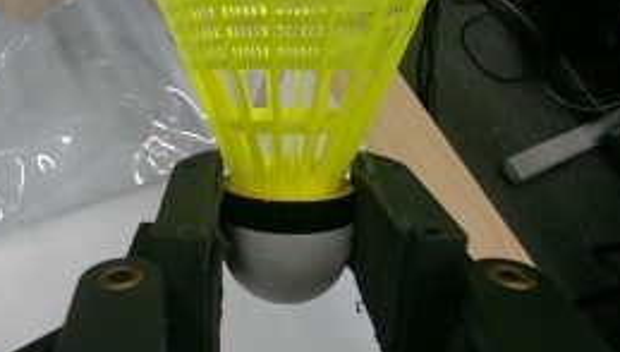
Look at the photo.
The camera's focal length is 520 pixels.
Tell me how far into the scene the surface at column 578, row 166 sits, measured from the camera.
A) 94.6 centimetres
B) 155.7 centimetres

B

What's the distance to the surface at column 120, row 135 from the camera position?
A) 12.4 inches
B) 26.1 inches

A

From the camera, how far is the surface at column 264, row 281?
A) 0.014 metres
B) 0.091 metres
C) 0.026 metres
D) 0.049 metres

B

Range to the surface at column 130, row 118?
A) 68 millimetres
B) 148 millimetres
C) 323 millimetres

C

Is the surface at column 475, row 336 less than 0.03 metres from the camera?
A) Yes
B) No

B

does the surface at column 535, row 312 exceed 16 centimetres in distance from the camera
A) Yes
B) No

B

